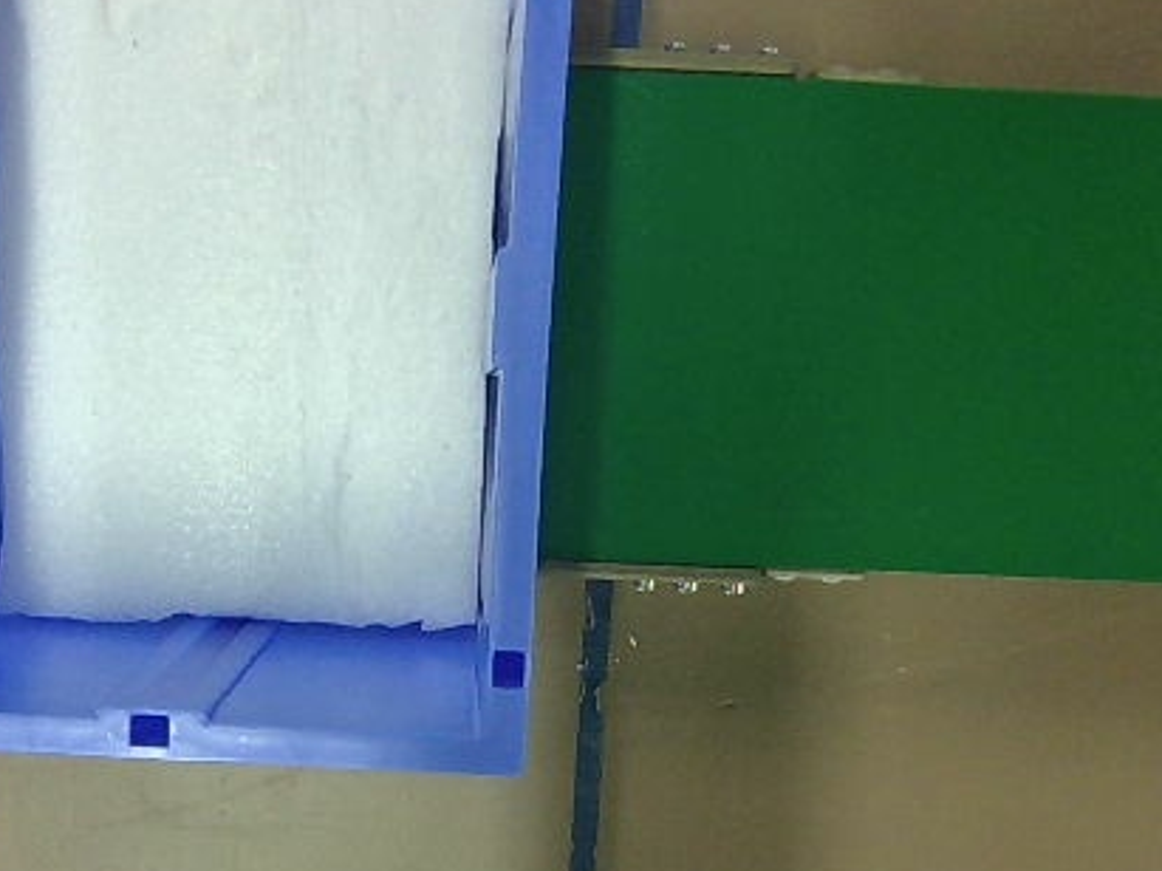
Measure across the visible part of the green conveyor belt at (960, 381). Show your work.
Real size ≈ 14.5 cm
Edge pixels: (953, 569), (971, 91)
Apparent size = √((971 − 953)² + (569 − 91)²) = 478 px
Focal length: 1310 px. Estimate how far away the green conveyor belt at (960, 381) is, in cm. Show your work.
Depth = focal length × real size / apparent size = 1310 × 14.5 / 478 = 39.7 cm
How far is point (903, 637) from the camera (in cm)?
48.9
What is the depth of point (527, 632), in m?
0.348
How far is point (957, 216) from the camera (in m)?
0.400
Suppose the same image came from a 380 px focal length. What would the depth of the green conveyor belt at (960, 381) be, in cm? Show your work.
Depth = focal length × real size / apparent size = 380 × 14.5 / 478 = 11.5 cm
